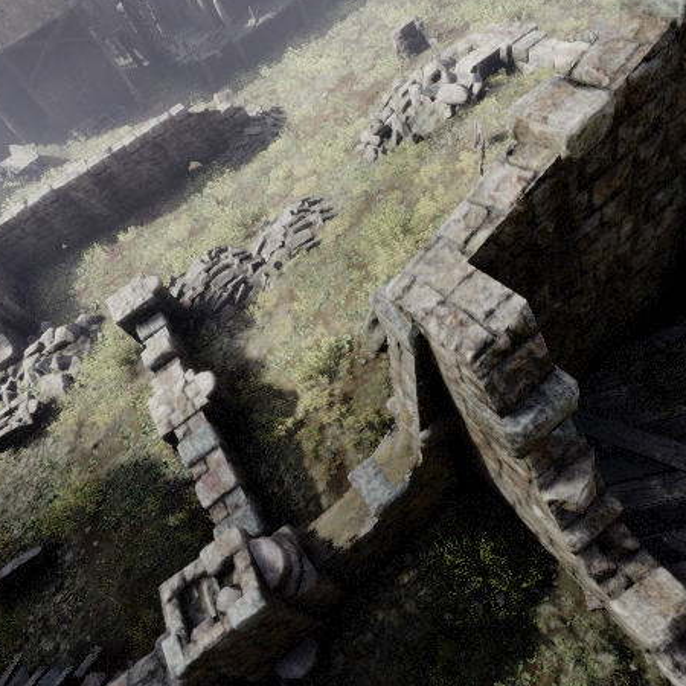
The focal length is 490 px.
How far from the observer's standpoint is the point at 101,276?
19.7m

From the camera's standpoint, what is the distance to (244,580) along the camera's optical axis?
254 inches

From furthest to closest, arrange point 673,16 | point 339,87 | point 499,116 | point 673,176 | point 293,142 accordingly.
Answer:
1. point 339,87
2. point 293,142
3. point 499,116
4. point 673,176
5. point 673,16

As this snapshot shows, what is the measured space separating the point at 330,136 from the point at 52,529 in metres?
16.1

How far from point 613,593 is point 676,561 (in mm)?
1261

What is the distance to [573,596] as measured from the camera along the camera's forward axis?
22.3ft

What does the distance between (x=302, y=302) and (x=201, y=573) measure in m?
8.22

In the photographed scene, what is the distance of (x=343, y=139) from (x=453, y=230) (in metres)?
14.2

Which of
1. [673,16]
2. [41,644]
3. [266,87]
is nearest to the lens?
[673,16]

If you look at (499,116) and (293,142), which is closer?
(499,116)

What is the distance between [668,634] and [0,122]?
44127 millimetres

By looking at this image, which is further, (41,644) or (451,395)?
(41,644)

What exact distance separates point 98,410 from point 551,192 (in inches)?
530

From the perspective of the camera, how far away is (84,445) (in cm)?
1377

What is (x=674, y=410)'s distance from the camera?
23.8ft

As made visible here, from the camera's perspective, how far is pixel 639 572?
225 inches

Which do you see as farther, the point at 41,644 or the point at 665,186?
the point at 41,644

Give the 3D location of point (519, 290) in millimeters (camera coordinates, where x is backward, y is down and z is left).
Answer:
(-5515, -604, -2036)

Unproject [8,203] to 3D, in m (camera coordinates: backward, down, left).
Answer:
(-26.38, -7.22, 17.27)

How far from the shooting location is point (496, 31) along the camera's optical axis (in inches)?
621

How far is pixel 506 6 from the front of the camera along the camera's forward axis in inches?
721

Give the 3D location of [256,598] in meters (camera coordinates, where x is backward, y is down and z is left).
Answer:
(-6.08, 3.17, 1.05)

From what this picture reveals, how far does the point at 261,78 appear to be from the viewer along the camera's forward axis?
92.3 feet
